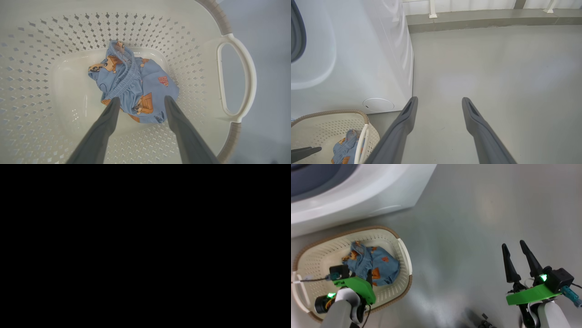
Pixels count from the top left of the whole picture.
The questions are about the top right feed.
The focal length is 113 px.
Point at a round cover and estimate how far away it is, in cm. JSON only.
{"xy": [378, 105], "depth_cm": 40.6}
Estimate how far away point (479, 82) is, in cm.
55.6
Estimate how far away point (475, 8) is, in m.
1.012
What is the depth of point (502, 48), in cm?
73.7
